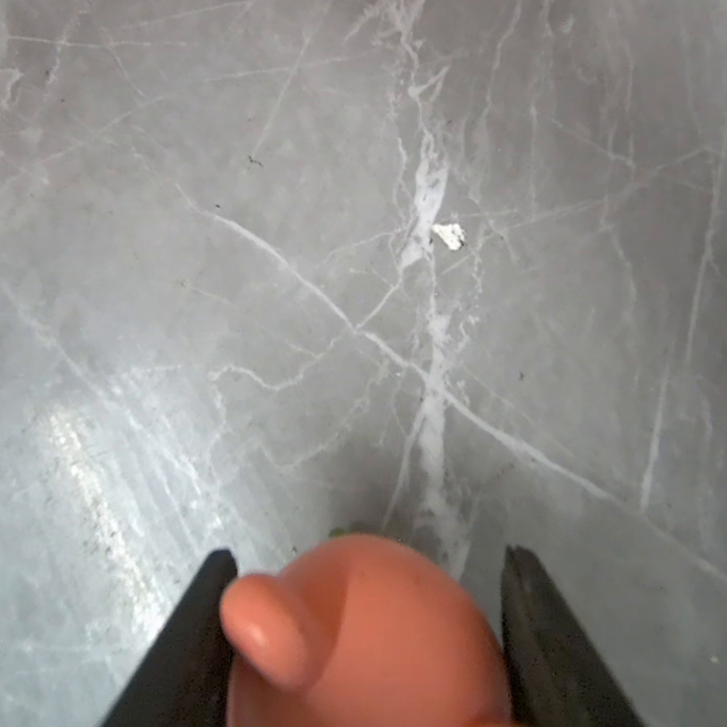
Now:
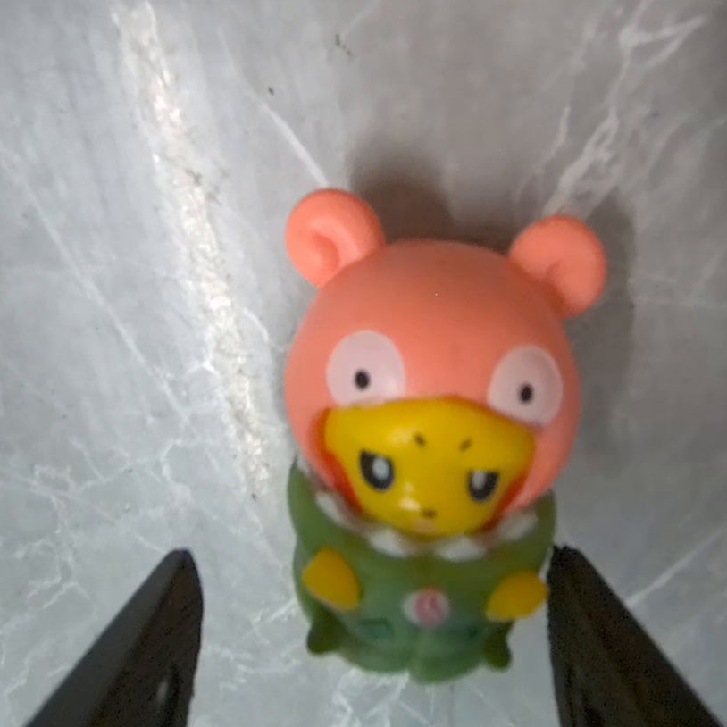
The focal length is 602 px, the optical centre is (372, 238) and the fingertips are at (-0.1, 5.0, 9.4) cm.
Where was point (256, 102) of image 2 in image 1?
[211, 215]
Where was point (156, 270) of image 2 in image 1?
[167, 367]
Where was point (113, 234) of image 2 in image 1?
[131, 351]
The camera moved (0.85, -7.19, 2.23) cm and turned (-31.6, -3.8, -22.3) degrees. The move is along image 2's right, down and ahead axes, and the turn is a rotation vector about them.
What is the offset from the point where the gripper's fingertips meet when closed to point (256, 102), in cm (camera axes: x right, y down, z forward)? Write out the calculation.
Same point in image 1: (211, 215)
Lens distortion: small
With the camera's turn undone = (211, 215) rotated by (31.6, 3.8, 22.3) degrees = (321, -223)
Shift in y = -223 - 102 = -325 px
Pixels from centre = -223 - 238 = -461 px
Depth = (focal length * move down - pixels from centre * move ahead) / shift = (602 * (-7.19) - (-461) * 2.23) / (-325) = (-4328.38 - (-1028.03)) / (-325) = -3300.35 / (-325) = 10.2 cm
Right of the camera = (x - centre x) * depth / focal length = (256 - 372) * 10.2 / 602 = -2.0 cm
Down from the camera = (y - centre y) * depth / focal length = (102 - 238) * 10.2 / 602 = -2.3 cm
Offset = (right, down, depth) - fingertips = (-2.0, -2.3, 10.2) - (-0.1, 5.0, 9.4) = (-1.9, -7.3, 0.8) cm
Between the fingers? no
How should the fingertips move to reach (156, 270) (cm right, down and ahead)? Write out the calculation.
Same point in image 1: (167, 367)
Lens distortion: small
With the camera's turn undone = (167, 367) rotated by (31.6, 3.8, 22.3) degrees = (230, -53)
Shift in y = -53 - 270 = -323 px
Pixels from centre = -53 - 238 = -291 px
Depth = (focal length * move down - pixels from centre * move ahead) / shift = (602 * (-7.19) - (-291) * 2.23) / (-323) = (-4328.38 - (-648.93)) / (-323) = -3679.45 / (-323) = 11.4 cm
Right of the camera = (x - centre x) * depth / focal length = (156 - 372) * 11.4 / 602 = -4.1 cm
Down from the camera = (y - centre y) * depth / focal length = (270 - 238) * 11.4 / 602 = 0.6 cm
Offset = (right, down, depth) - fingertips = (-4.1, 0.6, 11.4) - (-0.1, 5.0, 9.4) = (-4.0, -4.4, 2.0) cm
Between the fingers? no
